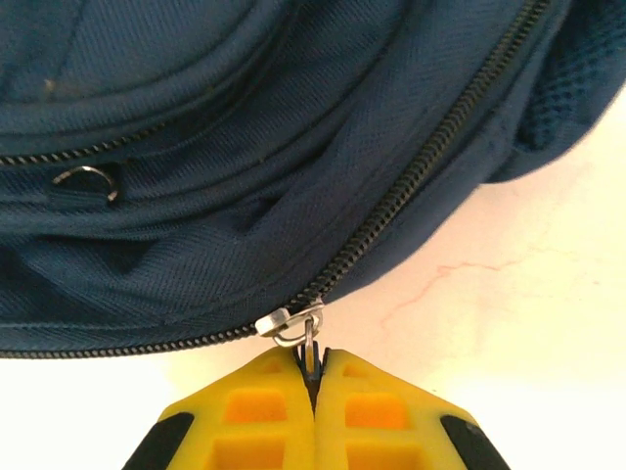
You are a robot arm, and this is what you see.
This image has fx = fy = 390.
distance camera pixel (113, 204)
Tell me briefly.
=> 9.9 centimeters, roughly.
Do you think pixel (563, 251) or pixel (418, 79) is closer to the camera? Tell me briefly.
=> Pixel (418, 79) is the nearer one.
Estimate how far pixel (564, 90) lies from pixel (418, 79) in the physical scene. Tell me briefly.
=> Best guess: 4.6 centimeters.
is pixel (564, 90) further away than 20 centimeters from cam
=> no
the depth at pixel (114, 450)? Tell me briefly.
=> 11.6 centimeters or so.
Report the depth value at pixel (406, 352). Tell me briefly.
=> 13.2 centimeters from the camera.
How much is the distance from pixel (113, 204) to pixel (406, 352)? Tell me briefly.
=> I get 10.2 centimeters.
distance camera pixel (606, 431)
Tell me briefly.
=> Looks like 14.0 centimeters.
